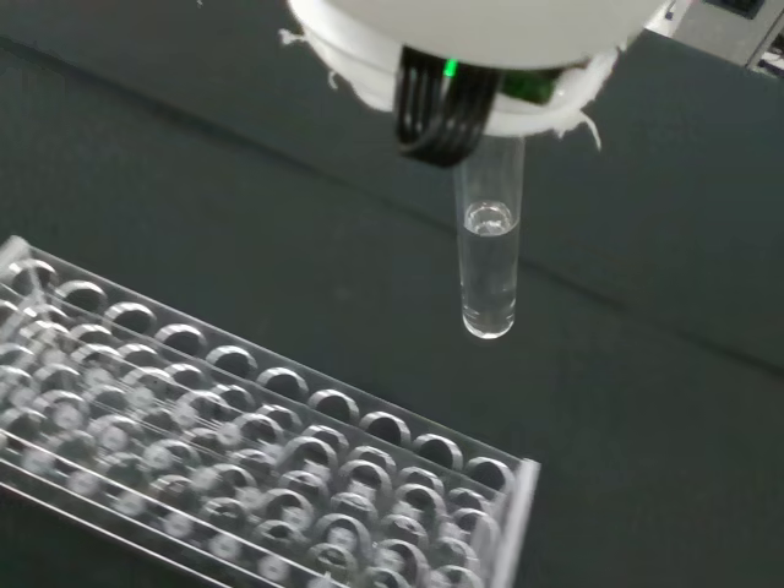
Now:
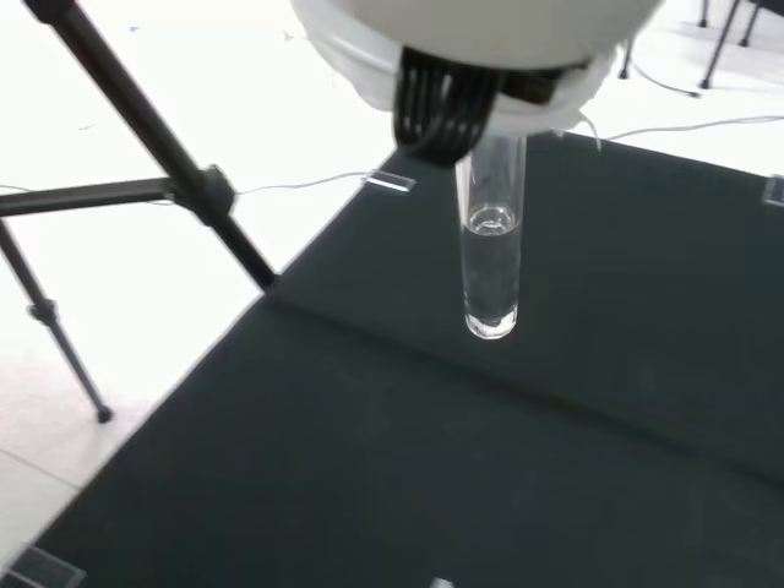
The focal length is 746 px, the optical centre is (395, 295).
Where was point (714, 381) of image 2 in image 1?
[379, 133]
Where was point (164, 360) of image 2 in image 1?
out of view
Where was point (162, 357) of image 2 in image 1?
out of view
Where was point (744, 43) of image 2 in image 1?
out of view
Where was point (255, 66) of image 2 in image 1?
out of view
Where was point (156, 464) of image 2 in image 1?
out of view
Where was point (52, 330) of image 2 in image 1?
out of view
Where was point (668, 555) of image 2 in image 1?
[294, 268]
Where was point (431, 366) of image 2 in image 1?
[91, 94]
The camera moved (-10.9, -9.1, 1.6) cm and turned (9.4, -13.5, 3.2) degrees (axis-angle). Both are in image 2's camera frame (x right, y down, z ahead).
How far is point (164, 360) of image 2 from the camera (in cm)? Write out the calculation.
In image 1: out of view, so can't triangulate
Depth by eye ~ 157.5 cm
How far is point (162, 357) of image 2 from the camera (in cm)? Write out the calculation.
In image 1: out of view, so can't triangulate
Depth by eye ~ 158.1 cm
